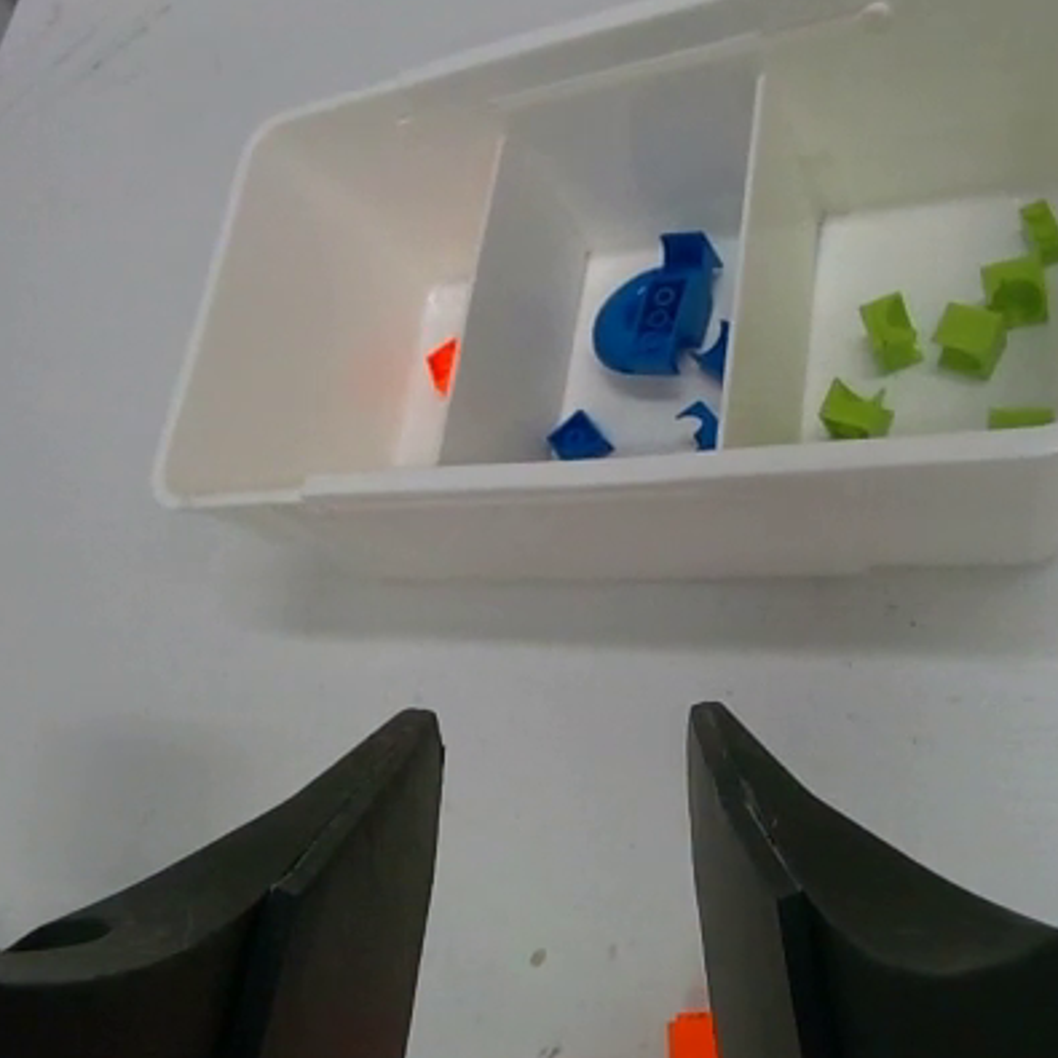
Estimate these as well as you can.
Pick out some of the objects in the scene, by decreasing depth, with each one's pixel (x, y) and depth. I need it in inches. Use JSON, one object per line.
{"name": "small blue block", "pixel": [577, 437], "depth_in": 13.9}
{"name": "blue round object", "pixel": [633, 330], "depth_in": 13.6}
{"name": "small blue block", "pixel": [662, 314], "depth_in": 13.3}
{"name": "small green block", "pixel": [893, 336], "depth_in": 12.0}
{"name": "small green block", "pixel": [845, 413], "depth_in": 12.0}
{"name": "small green block", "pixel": [973, 338], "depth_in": 11.6}
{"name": "small green block", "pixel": [1016, 287], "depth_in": 11.6}

